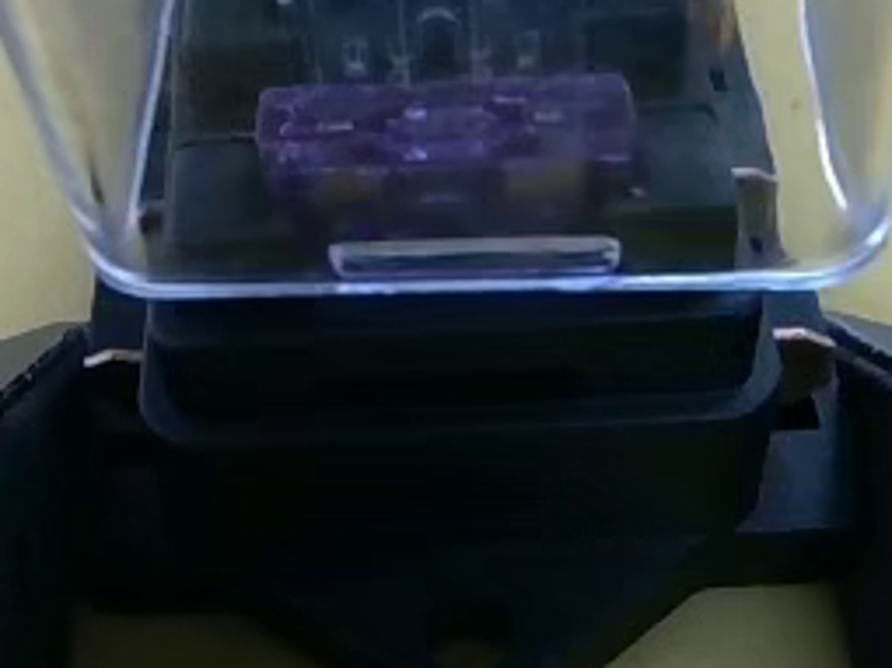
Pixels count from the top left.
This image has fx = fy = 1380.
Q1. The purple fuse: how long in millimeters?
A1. 19mm.

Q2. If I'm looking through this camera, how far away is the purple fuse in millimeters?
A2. 72mm.

